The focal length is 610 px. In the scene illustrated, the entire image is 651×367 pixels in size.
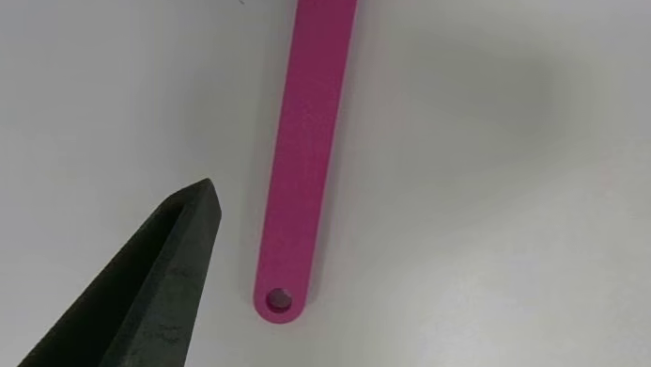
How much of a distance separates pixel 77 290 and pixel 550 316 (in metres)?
0.168

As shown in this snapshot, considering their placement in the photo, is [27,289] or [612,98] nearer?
[612,98]

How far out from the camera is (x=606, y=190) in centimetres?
20.3

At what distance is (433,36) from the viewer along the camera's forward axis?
20.3 cm

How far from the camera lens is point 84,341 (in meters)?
0.086

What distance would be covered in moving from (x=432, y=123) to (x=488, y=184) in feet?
0.094

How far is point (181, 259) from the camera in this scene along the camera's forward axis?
0.105 metres

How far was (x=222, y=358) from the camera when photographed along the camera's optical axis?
0.221m

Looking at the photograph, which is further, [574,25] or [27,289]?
[27,289]

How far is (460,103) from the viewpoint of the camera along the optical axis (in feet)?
0.671

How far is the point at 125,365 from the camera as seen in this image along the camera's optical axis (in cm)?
8.1

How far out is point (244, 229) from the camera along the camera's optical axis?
0.707 ft

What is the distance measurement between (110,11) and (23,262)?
9.0 centimetres

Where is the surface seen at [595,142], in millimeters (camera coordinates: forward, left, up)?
(202, -94, 15)

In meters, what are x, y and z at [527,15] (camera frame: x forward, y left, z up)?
(0.200, -0.068, 0.056)

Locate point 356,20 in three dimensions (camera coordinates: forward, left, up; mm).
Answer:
(205, -11, 54)

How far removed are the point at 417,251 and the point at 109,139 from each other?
0.111 metres

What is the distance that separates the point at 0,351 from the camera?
22.8cm

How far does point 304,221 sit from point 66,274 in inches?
3.41

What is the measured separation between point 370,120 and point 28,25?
115 mm
